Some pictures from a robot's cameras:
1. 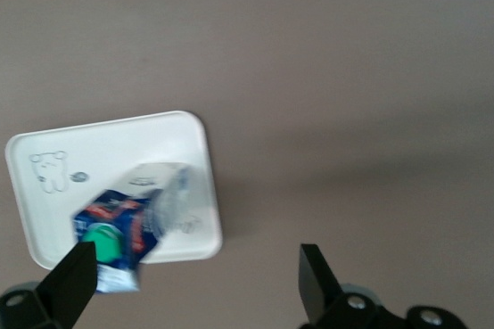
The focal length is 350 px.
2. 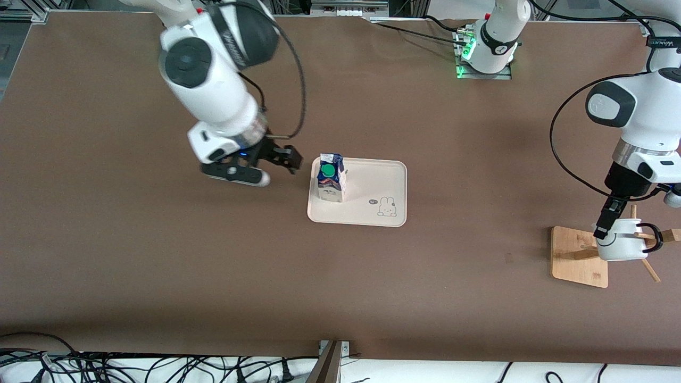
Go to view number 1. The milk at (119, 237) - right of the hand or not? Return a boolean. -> false
